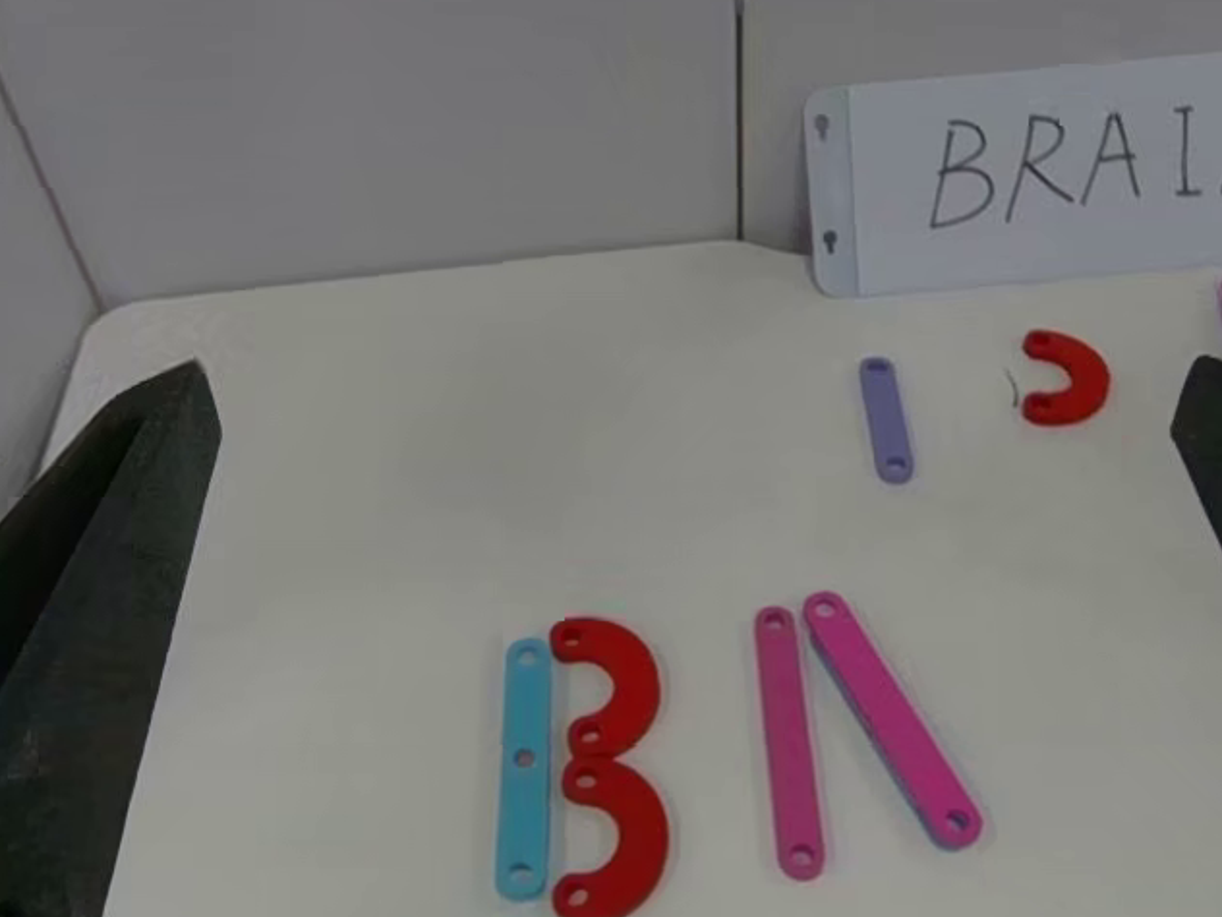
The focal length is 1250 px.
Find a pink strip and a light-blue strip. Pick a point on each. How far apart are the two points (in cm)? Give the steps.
Pink strip: at (923, 772), depth: about 49.5 cm
Light-blue strip: at (526, 763), depth: about 51.5 cm
Difference in the image plane: about 15.9 cm
Depth difference = 51.5 - 49.5 = 2.0 cm
Total distance = sqrt(difference in the image plane^2 + depth difference^2) = sqrt(15.9^2 + 2.0^2) = 16.0 cm
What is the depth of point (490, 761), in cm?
52.3
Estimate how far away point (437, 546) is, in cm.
60.5
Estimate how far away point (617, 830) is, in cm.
49.7
